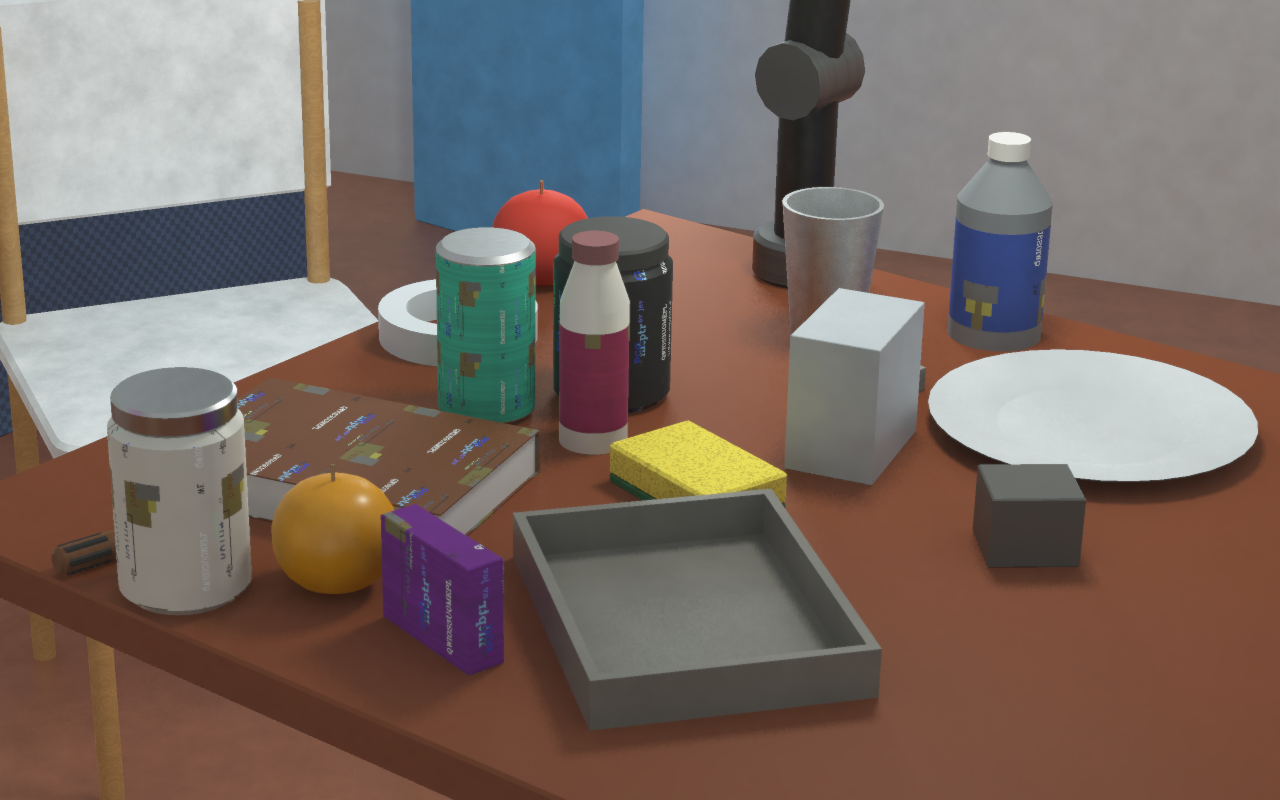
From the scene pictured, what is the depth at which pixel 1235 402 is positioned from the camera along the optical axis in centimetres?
167.6

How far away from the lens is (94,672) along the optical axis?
2.73m

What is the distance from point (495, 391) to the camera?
5.362 feet

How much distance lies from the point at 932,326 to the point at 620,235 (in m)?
0.30

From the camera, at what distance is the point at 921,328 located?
5.322ft

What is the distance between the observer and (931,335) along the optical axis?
71.50 inches

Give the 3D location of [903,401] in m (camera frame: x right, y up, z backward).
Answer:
(0.173, -0.001, -1.612)

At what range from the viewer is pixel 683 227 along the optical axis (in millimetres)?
2026

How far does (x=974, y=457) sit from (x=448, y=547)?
43.0 cm

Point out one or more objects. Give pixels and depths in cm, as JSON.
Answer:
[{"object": "can", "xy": [486, 324], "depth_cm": 161.4}, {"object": "bottle", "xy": [594, 347], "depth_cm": 158.2}]

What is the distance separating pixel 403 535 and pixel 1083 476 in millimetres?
459

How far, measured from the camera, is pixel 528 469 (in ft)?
5.16

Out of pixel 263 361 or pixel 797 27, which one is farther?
pixel 263 361

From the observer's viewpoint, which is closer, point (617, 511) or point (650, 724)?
point (650, 724)

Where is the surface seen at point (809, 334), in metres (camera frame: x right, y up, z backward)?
(0.108, 0.042, -1.562)

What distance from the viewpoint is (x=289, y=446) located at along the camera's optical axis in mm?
1543

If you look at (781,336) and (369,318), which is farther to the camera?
(369,318)

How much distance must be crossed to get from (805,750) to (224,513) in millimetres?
357
